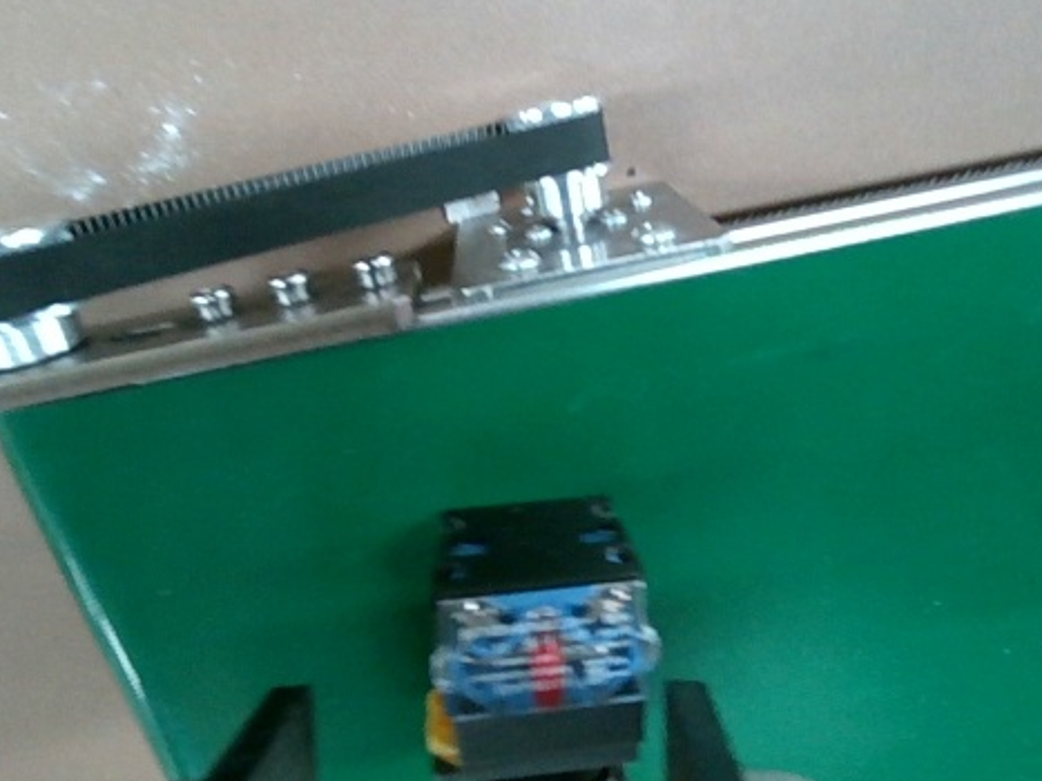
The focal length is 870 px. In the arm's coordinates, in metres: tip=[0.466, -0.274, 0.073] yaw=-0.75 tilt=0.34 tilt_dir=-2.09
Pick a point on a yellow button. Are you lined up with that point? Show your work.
Yellow button: at (538, 688)
Going straight down, the gripper lands at: (490, 722)
Offset right in the picture ~ 0.009 m
Offset up in the picture ~ 0.026 m
Picture right, in the arm's axes = (cos(yaw), sin(yaw)) = (cos(-0.75), sin(-0.75)) = (0.732, -0.682)
Picture up, in the arm's axes = (-sin(yaw), cos(yaw)) = (0.682, 0.732)
Move = offset right * picture right + offset up * picture up = 0.009 * (0.732, -0.682) + 0.026 * (0.682, 0.732) = (0.024, 0.013) m
New position = tip + move = (0.466, -0.274) + (0.024, 0.013) = (0.490, -0.261) m
Length of the move = sqrt(0.024**2 + 0.013**2) = 0.027 m
Lined up (within 0.02 m)? 0.027 >= 0.02, so no
